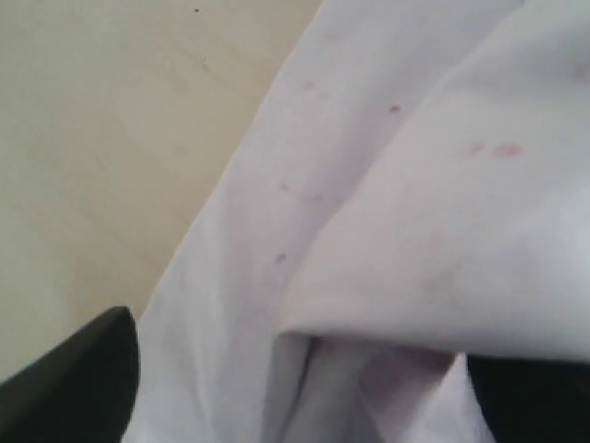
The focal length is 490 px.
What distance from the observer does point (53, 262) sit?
0.24 meters

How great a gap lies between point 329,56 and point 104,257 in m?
0.14

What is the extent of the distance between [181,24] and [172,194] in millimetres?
75

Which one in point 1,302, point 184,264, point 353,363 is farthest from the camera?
point 1,302

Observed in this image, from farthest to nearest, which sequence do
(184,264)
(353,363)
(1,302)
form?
(1,302) > (184,264) > (353,363)

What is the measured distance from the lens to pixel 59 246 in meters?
0.24

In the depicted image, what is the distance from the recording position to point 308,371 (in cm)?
18.4

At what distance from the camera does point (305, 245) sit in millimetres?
189

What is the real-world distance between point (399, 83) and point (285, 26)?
53mm

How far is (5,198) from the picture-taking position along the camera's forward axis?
0.26 metres

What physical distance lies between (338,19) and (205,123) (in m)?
0.07

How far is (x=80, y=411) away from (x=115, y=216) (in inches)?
6.31

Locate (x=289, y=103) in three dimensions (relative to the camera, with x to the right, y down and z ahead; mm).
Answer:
(-2, -47, 194)

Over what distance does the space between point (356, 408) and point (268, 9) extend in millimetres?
157

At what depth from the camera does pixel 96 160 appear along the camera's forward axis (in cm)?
23.6

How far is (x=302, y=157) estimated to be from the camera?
191 mm

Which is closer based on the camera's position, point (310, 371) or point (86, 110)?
point (310, 371)

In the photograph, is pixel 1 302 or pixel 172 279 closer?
pixel 172 279

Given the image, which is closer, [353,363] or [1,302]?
[353,363]

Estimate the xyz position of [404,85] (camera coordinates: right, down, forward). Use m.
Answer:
(0.039, -0.049, 0.176)

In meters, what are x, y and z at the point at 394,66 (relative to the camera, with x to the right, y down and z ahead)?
(0.036, -0.056, 0.177)

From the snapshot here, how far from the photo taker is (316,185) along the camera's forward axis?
0.19 metres

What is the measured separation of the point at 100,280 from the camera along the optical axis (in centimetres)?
23.1
